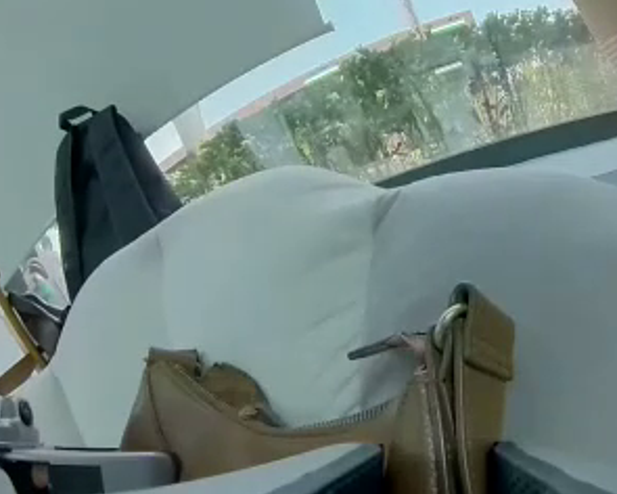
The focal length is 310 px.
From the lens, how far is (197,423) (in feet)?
0.624

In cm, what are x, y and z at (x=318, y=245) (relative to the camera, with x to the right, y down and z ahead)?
(0.7, -0.1, 23.6)

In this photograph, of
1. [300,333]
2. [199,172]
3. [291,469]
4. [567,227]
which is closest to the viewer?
[291,469]

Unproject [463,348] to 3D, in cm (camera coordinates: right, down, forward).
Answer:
(4.8, 3.3, 9.0)

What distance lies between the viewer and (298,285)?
233 millimetres

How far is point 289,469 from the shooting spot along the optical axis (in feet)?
0.266

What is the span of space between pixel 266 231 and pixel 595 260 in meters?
0.234

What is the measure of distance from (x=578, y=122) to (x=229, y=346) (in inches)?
27.27

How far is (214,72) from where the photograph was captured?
0.657 meters

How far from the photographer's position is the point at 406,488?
0.081 m

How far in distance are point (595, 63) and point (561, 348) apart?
0.743 meters

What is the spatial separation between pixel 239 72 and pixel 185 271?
49.9cm

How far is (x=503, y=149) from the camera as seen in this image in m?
0.524

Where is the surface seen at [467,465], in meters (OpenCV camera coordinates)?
(0.044, 0.068, 0.074)

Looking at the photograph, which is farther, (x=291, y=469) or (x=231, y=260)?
(x=231, y=260)

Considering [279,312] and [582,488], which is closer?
[582,488]

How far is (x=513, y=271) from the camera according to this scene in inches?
5.14

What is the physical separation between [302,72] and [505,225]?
2.196 feet

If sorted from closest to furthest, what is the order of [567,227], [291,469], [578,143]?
[291,469], [567,227], [578,143]

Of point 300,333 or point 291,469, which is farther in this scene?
point 300,333

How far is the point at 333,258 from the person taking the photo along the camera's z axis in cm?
22.5

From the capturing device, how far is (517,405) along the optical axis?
103 mm

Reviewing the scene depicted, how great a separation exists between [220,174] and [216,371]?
2.407ft
